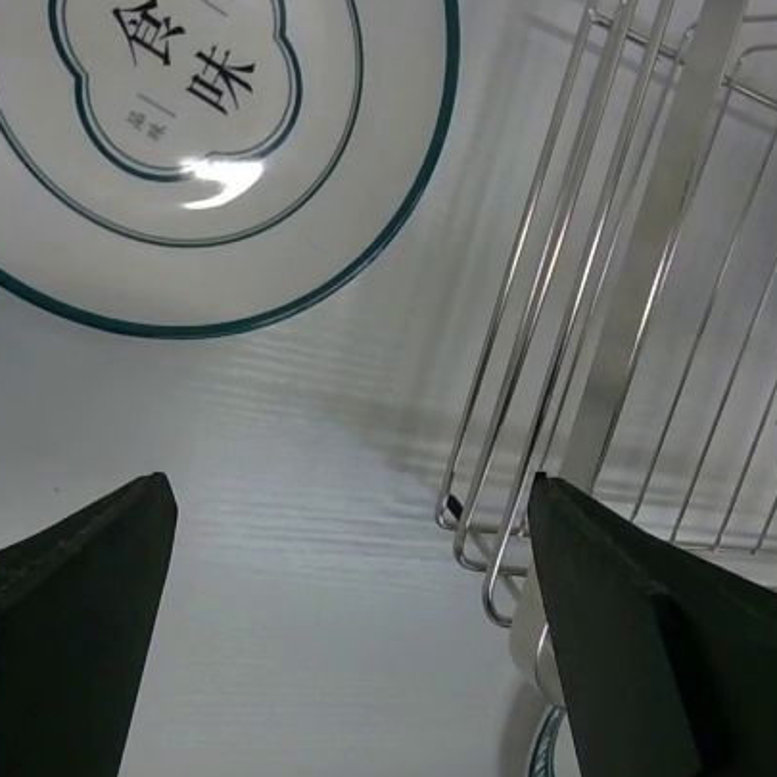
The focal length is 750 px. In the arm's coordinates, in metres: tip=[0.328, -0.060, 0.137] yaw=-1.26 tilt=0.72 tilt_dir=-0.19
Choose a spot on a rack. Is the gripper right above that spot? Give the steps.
Rack: pixel (647, 252)
Going straight down, the gripper lands at: (215, 363)
Gap right in the image ≈ 0.093 m
Gap up in the image ≈ 0.042 m
Image right, in the arm's axes = (cos(yaw), sin(yaw)) = (cos(-1.26), sin(-1.26)) = (0.306, -0.952)
Image up, in the arm's axes = (-sin(yaw), cos(yaw)) = (0.952, 0.306)
Move = gap right × image right + gap up × image up = 0.093 × (0.306, -0.952) + 0.042 × (0.952, 0.306) = (0.068, -0.076) m
Target = tip + move = (0.328, -0.060) + (0.068, -0.076) = (0.396, -0.136) m
Distance to move = √(0.068² + (-0.076)²) = 0.102 m
Lined up (within 0.02 m)? 0.102 ≥ 0.02, so no
